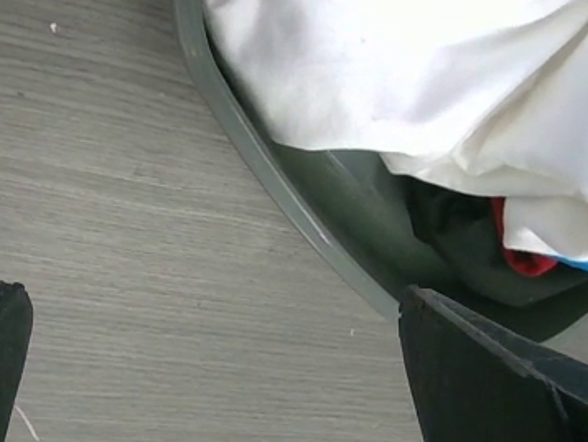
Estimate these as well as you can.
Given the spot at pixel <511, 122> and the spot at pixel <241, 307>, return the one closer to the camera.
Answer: spot at pixel <511, 122>
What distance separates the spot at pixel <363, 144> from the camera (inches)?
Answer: 8.3
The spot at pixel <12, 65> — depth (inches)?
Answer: 9.3
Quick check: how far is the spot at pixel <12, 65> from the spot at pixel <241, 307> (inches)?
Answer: 6.0
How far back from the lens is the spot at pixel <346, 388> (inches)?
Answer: 14.2
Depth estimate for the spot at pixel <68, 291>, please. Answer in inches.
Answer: 11.1
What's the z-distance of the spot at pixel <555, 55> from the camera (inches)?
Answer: 8.8
